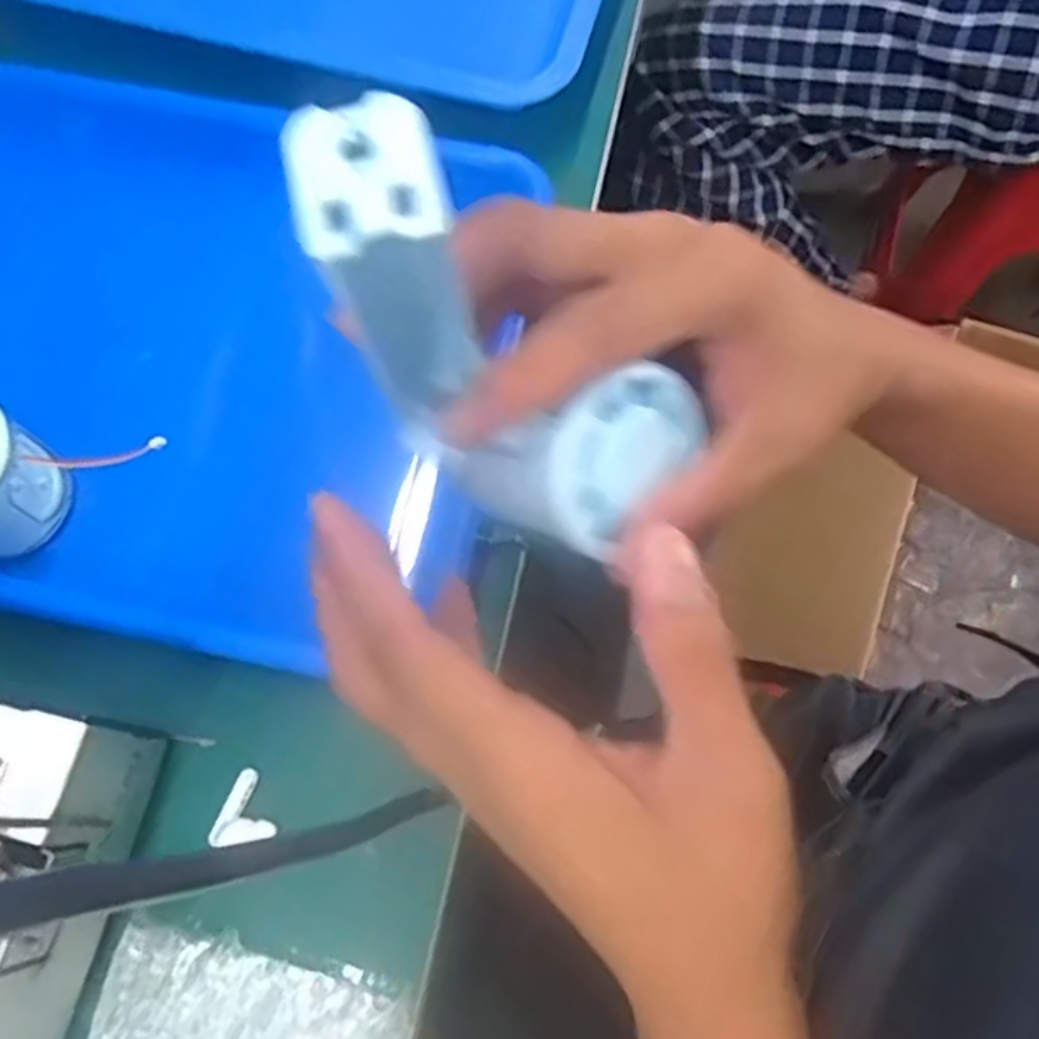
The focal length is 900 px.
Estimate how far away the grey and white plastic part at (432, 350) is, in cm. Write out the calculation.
Edges: (282, 129), (645, 501)
Real size ≈ 12.4 cm
Apparent size = √((645 − 282)² + (501 − 129)²) = 520 px
Distance = focal length × real size ÷ apparent size = 900 × 12.4 ÷ 520 = 21.5 cm
